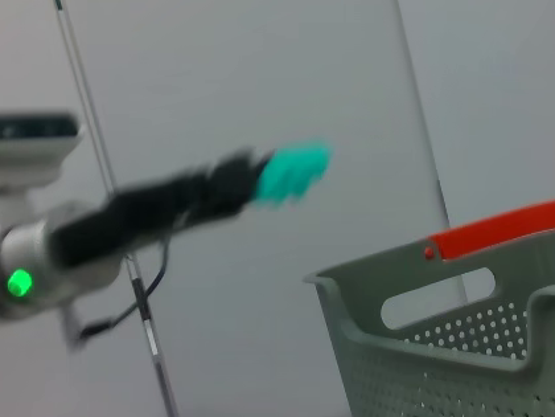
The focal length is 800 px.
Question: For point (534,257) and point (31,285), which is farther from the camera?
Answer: point (534,257)

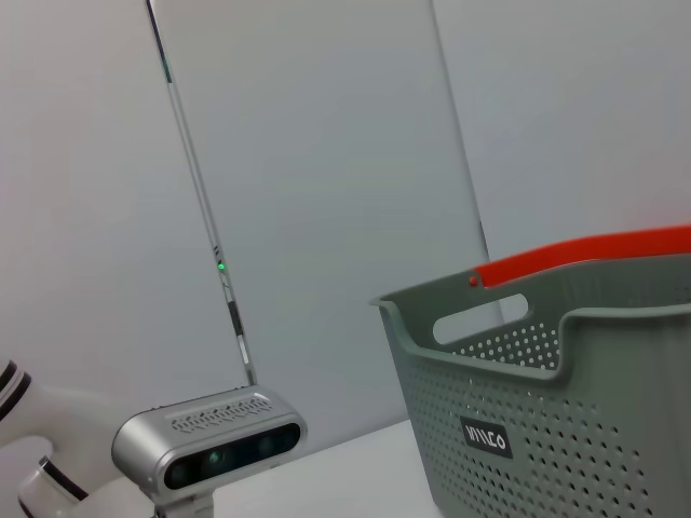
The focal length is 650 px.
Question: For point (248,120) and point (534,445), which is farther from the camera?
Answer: point (248,120)

